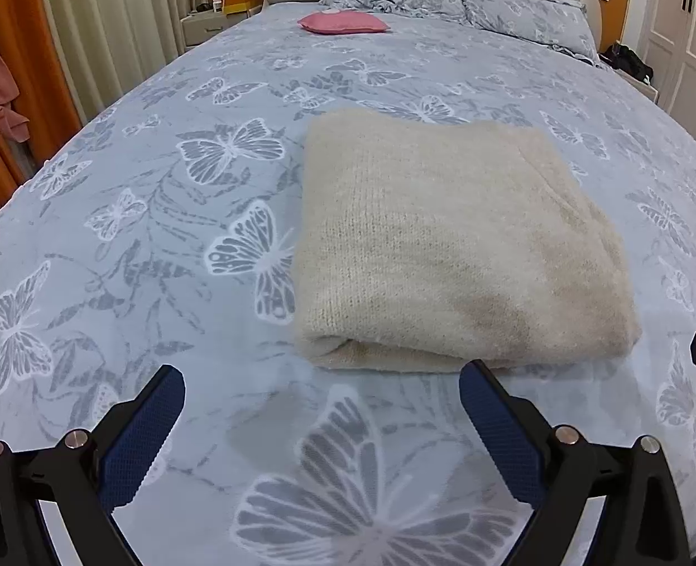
What's the camera depth reading for the surface at (249, 98)? 44.4 centimetres
Let me know the depth of the surface at (186, 301). 22.9 centimetres
Depth reading at the surface at (374, 487)? 16.3 centimetres
Checking: how far is the surface at (66, 394) from my camera right now? 17.3 centimetres
Work out how far the surface at (479, 357) is from the camera's viewpoint. 18.1 centimetres
I'd like the distance from the camera to the surface at (411, 205). 18.8 centimetres
